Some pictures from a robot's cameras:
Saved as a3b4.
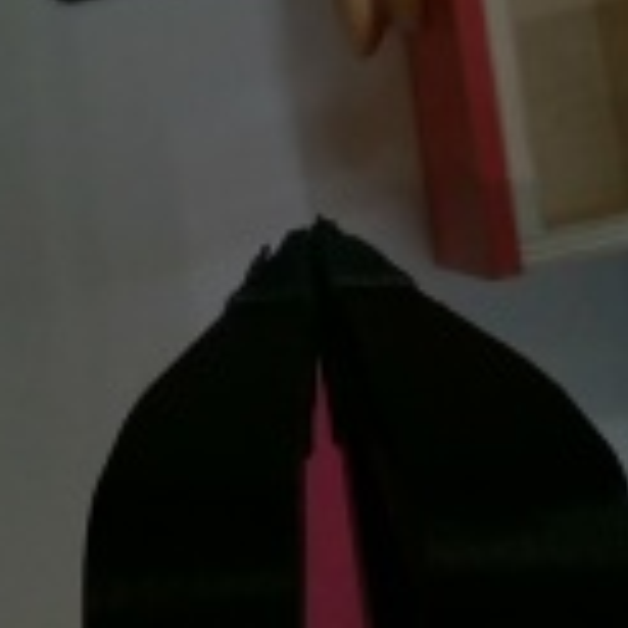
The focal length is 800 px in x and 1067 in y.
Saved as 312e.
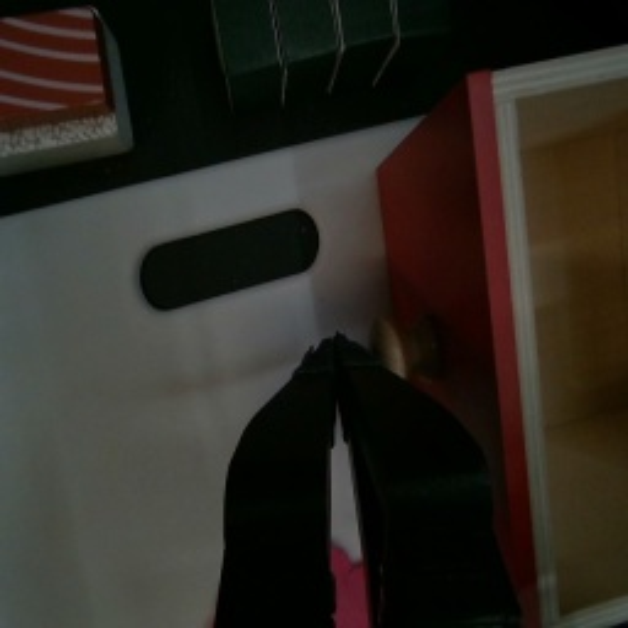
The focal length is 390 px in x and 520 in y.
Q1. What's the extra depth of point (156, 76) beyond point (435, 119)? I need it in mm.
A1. roughly 60mm

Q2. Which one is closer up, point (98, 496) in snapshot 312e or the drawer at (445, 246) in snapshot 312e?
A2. the drawer at (445, 246) in snapshot 312e

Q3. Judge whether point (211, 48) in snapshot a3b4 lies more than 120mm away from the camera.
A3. yes

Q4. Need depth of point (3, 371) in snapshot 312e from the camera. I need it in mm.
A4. roughly 171mm

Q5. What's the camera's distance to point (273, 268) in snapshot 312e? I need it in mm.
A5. roughly 184mm

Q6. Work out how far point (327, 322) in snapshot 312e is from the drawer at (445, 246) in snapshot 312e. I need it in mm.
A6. roughly 78mm

